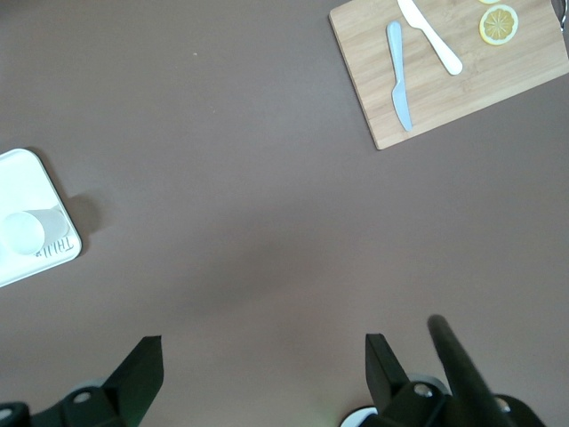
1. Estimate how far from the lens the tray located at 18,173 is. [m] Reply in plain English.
The tray located at 18,173 is at a depth of 0.624m.
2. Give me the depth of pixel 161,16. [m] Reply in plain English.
Pixel 161,16 lies at roughly 0.569m from the camera.
